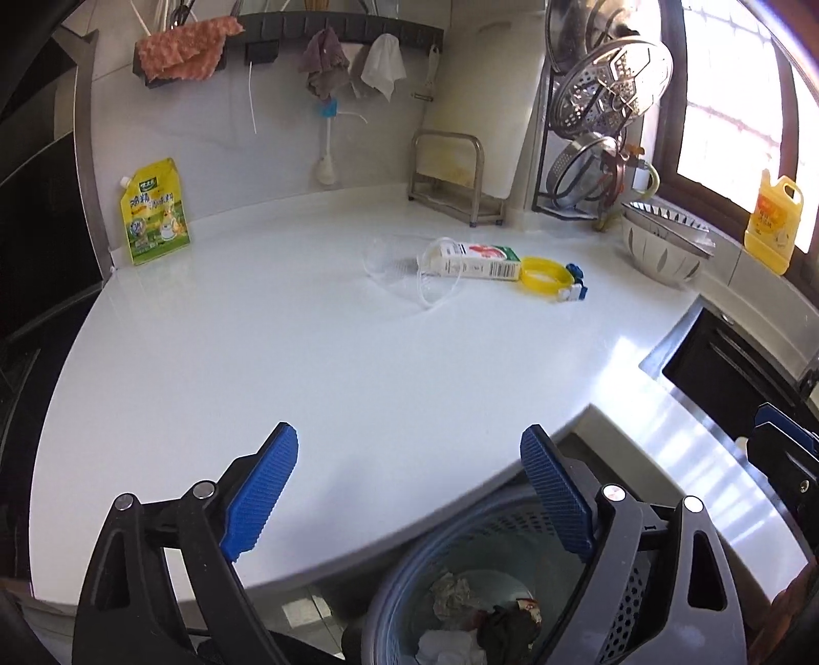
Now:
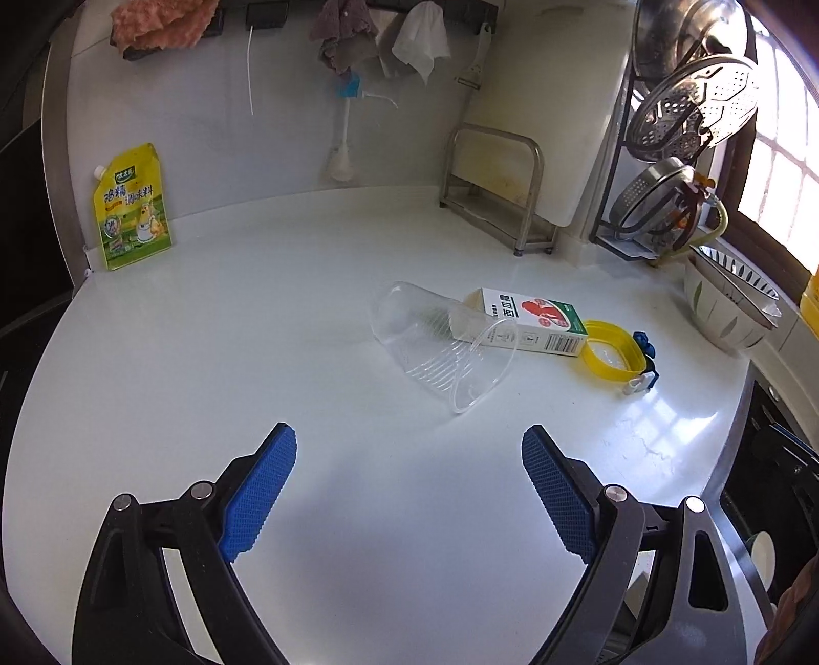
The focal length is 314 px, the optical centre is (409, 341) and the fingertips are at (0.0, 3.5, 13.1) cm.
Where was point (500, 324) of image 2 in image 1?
[453, 258]
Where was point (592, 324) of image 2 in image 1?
[529, 260]
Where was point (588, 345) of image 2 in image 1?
[525, 272]
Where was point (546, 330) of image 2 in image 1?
[488, 260]
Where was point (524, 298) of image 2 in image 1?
[472, 245]
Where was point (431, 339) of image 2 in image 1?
[406, 273]
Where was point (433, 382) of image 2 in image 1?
[408, 293]
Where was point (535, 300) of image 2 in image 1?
[480, 245]
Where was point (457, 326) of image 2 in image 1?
[423, 262]
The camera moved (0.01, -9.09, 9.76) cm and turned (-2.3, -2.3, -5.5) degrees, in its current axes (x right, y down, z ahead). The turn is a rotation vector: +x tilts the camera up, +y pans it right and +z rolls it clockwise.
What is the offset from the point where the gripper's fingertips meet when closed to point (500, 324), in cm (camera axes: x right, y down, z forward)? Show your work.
Same point in image 1: (453, 258)
Lens distortion: small
Corrected for the turn = (453, 258) rotated by (2.3, 2.3, 5.5) degrees = (475, 249)
Shift in y = 249 - 324 = -75 px
Pixels from centre = 249 - 341 = -92 px
Depth = (focal length * move down - pixels from centre * move ahead) / shift = (314 * (-9.09) - (-92) * 9.76) / (-75) = (-2854.26 - (-897.92)) / (-75) = -1956.34 / (-75) = 26.1 cm
Right of the camera ≈ 7.8 cm
Down from the camera ≈ -1.5 cm
Offset = (right, down, depth) - fingertips = (7.8, -1.5, 26.1) - (0.0, 3.5, 13.1) = (7.8, -5.0, 13.0) cm
Between the fingers? no
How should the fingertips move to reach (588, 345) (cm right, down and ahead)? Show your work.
Same point in image 1: (525, 272)
Lens distortion: too large to triangulate
Depth by eye ≈ 25.1 cm
Right of the camera ≈ 16.2 cm
Down from the camera ≈ 0.3 cm
Offset = (right, down, depth) - fingertips = (16.2, 0.3, 25.1) - (0.0, 3.5, 13.1) = (16.2, -3.2, 12.0) cm
Between the fingers? no
